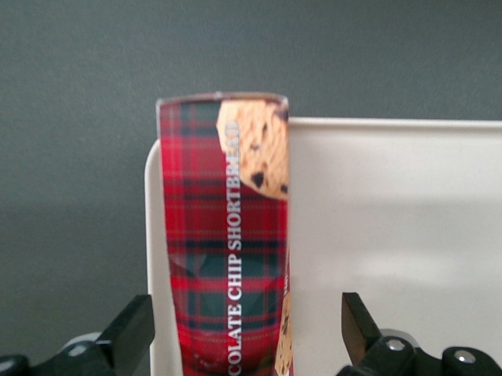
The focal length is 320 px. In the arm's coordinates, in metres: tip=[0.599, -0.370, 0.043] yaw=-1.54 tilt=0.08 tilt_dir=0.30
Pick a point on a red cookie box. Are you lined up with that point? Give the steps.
Red cookie box: at (226, 237)
Spot straight below the gripper: (244, 294)
Gap right in the image ≈ -0.002 m
Gap up in the image ≈ 0.039 m
Image right, in the arm's axes = (cos(yaw), sin(yaw)) = (cos(-1.54), sin(-1.54)) = (0.031, -1.000)
Image up, in the arm's axes = (-sin(yaw), cos(yaw)) = (1.000, 0.031)
Move = gap right × image right + gap up × image up = -0.002 × (0.031, -1.000) + 0.039 × (1.000, 0.031) = (0.039, 0.003) m
New position = tip + move = (0.599, -0.370) + (0.039, 0.003) = (0.638, -0.367) m
Distance to move = √(0.039² + 0.003²) = 0.039 m
Lined up (within 0.02 m)? 0.039 ≥ 0.02, so no
